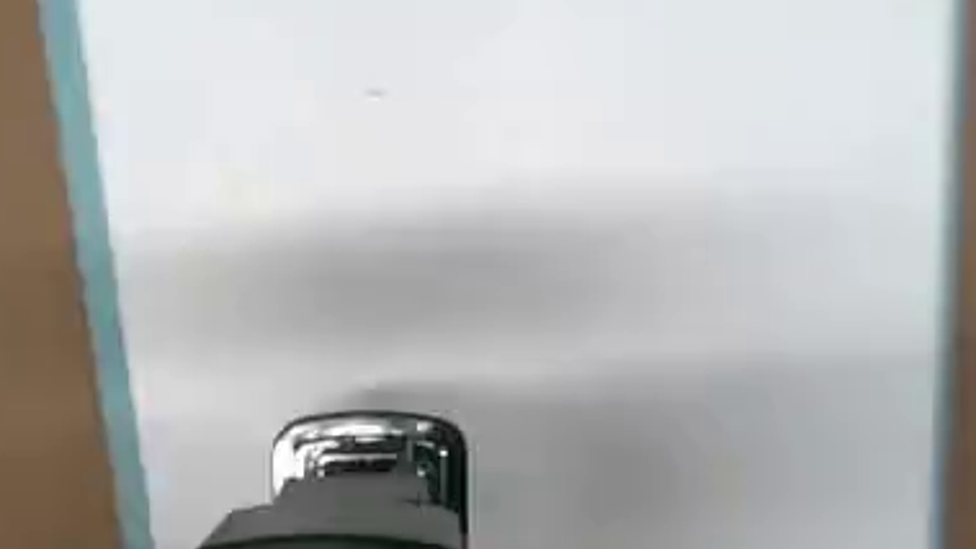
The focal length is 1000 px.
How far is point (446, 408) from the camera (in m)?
0.26
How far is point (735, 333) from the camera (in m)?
0.26
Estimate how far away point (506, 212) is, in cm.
25.1
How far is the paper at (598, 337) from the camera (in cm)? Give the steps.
True span ≈ 22.3 cm
Edge pixels: (91, 323), (948, 347)
Span in pixels = √((948 - 91)² + (347 - 323)²) = 857 px
Distance from the camera = focal length × true span / span in pixels = 1000 × 22.3 / 857 = 26.0 cm
